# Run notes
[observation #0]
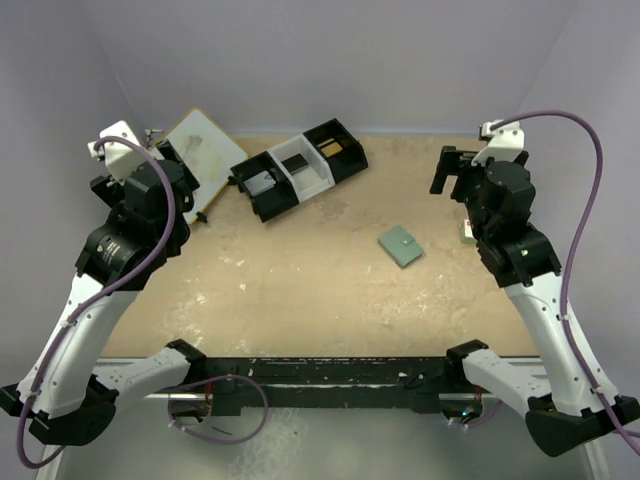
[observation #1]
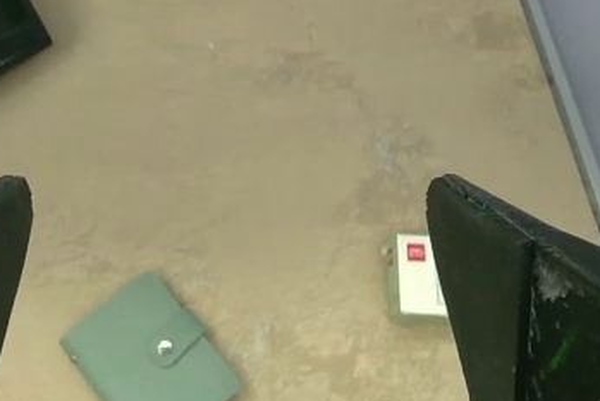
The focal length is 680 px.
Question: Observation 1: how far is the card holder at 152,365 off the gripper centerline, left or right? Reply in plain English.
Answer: It's 5.3cm to the left.

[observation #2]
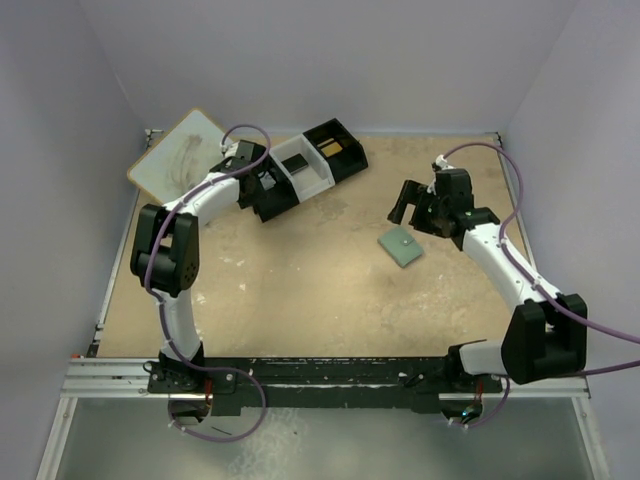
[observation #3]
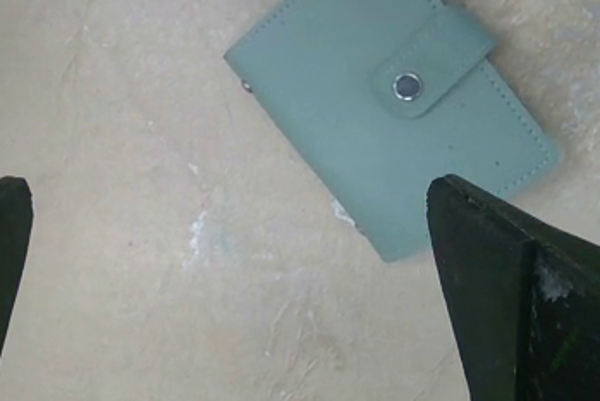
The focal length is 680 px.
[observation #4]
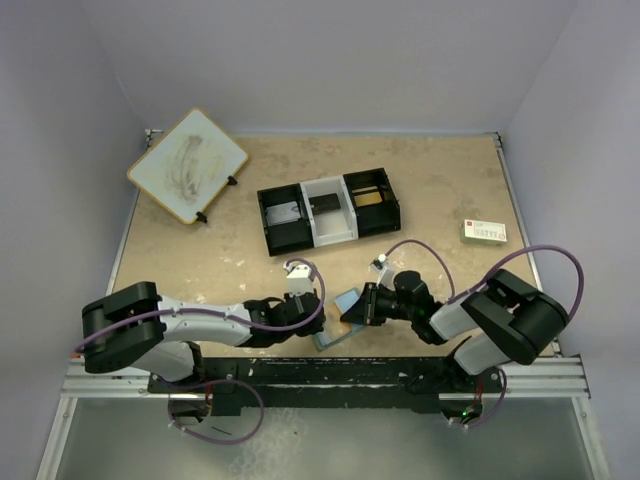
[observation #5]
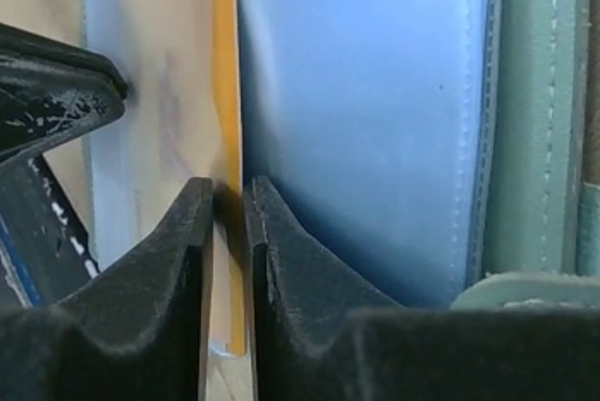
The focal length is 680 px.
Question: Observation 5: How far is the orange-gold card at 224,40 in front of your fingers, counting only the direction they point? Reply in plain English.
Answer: 2.2cm.

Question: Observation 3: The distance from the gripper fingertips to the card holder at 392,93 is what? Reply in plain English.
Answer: 11.0cm in a straight line.

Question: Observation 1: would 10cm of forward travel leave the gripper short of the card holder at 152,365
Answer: No.

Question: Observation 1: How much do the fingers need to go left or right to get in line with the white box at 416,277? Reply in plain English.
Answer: Something like 12.8cm to the right.

